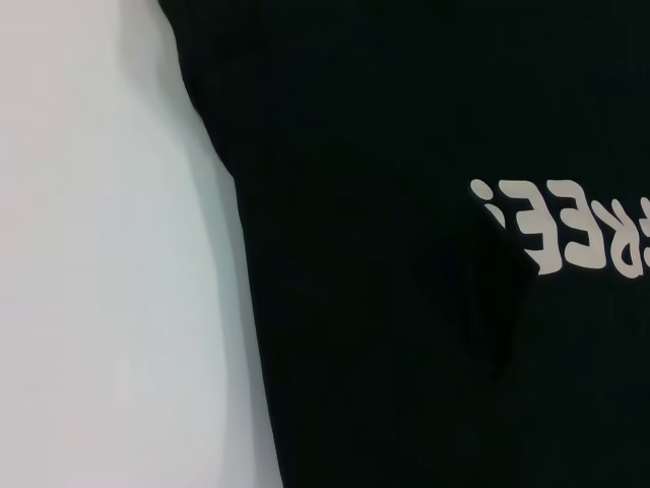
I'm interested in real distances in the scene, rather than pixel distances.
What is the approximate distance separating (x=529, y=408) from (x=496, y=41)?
218mm

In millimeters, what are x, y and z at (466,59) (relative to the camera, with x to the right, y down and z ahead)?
(84, -107, 354)

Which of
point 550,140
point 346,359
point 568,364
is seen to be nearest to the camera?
point 346,359

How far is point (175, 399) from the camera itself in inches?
7.99

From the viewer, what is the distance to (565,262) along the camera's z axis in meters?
0.330

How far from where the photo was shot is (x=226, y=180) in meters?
0.244

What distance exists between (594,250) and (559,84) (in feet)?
0.374

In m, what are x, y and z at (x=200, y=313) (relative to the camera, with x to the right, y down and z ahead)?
(-0.041, 0.023, 0.218)

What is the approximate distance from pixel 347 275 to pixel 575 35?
0.286 meters

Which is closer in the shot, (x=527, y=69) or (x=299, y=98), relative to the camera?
(x=299, y=98)

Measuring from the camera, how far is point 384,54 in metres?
0.317

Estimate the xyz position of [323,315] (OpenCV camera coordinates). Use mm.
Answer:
(2, 27, 241)

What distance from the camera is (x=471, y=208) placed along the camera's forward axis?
306 millimetres

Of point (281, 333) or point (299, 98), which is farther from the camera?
point (299, 98)

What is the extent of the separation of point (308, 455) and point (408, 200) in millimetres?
126

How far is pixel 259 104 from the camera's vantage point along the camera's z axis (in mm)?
261

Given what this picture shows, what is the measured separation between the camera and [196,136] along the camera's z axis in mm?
244

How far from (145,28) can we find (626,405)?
0.290m

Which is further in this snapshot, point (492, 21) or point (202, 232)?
point (492, 21)

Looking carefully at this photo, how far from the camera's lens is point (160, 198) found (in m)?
0.226

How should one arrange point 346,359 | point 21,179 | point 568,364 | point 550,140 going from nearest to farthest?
point 21,179
point 346,359
point 568,364
point 550,140

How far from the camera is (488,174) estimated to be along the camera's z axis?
0.324 m

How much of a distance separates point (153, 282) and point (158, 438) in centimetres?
5.2
